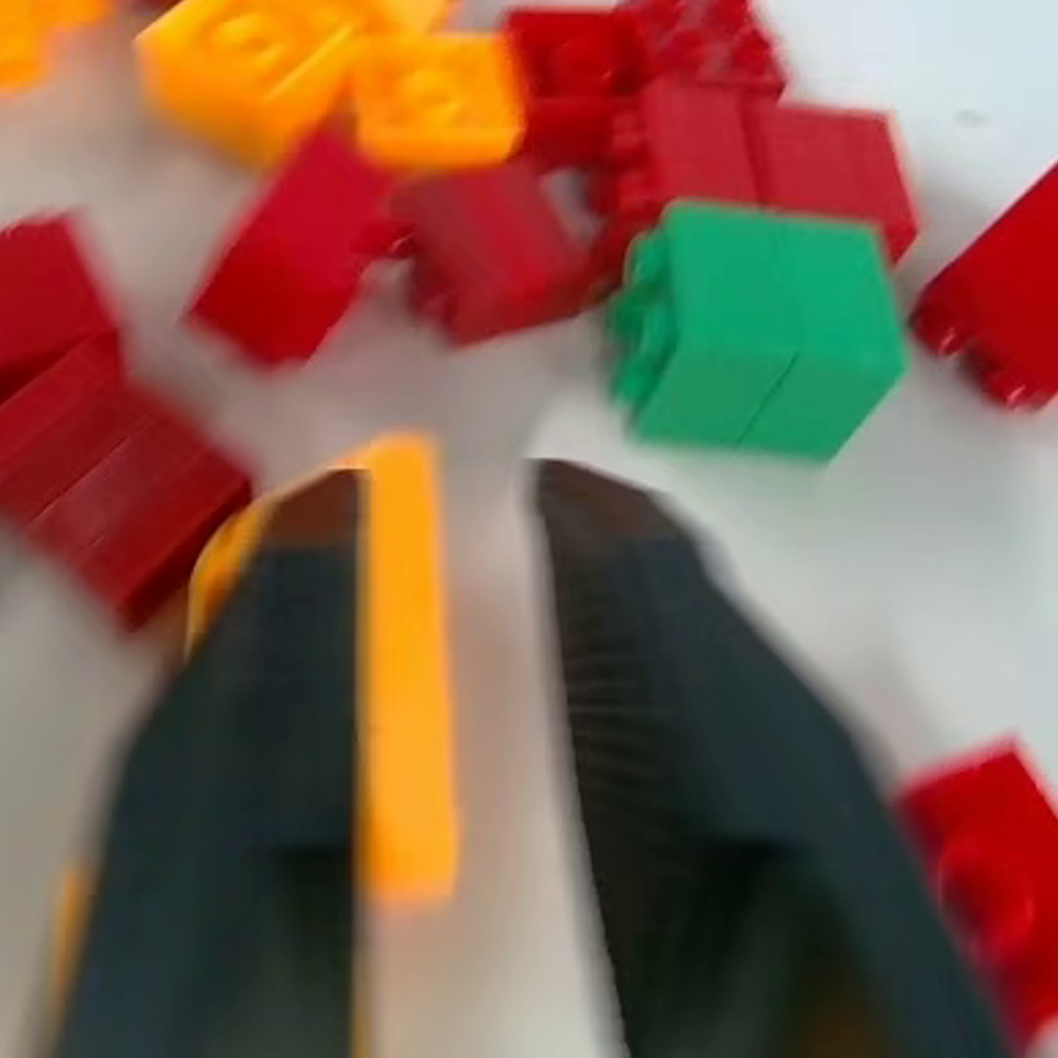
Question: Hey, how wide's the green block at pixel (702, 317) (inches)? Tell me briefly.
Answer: The green block at pixel (702, 317) is approximately 1.3in in width.

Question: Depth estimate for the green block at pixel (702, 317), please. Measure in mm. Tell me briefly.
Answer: The estimated depth of the green block at pixel (702, 317) from the camera is 166mm.

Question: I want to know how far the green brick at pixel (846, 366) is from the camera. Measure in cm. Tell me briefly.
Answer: From the viewpoint of this photo, the green brick at pixel (846, 366) is 16.6cm away.

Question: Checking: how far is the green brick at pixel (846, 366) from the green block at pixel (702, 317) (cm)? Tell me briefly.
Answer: From the green brick at pixel (846, 366) to the green block at pixel (702, 317) it is 2.4cm.

